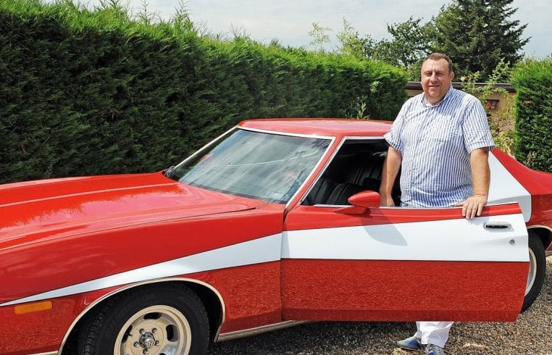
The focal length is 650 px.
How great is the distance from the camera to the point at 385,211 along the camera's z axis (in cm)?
403

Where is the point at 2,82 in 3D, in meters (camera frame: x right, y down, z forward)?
(-2.85, -0.99, 6.72)

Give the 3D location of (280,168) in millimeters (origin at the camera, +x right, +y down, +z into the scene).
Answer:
(30, -59, 4236)

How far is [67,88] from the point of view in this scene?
7.28 meters

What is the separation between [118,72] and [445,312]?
5186 millimetres

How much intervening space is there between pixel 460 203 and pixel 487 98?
13530 mm

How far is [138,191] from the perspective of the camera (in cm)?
422

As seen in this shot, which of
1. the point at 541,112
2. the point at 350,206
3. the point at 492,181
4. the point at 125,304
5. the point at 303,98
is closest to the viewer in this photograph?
the point at 125,304

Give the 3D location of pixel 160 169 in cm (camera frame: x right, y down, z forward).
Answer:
(-149, -11, 837)

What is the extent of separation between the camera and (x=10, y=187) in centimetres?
452

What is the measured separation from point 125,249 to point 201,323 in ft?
1.99

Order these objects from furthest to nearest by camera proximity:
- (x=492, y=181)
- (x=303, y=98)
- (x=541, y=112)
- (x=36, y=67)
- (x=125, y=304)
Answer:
(x=541, y=112) → (x=303, y=98) → (x=36, y=67) → (x=492, y=181) → (x=125, y=304)

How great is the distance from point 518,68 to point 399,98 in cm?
267

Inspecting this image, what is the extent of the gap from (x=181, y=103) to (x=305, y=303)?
5.18m

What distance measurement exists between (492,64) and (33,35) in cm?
5064

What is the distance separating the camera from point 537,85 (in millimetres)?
12942

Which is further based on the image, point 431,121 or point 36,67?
point 36,67

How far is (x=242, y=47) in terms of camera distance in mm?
9522

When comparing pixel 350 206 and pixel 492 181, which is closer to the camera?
pixel 350 206

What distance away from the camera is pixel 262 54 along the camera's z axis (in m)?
9.85

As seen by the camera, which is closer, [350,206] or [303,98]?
[350,206]

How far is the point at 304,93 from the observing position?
1092 cm

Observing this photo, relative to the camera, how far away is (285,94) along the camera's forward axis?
10.4 m
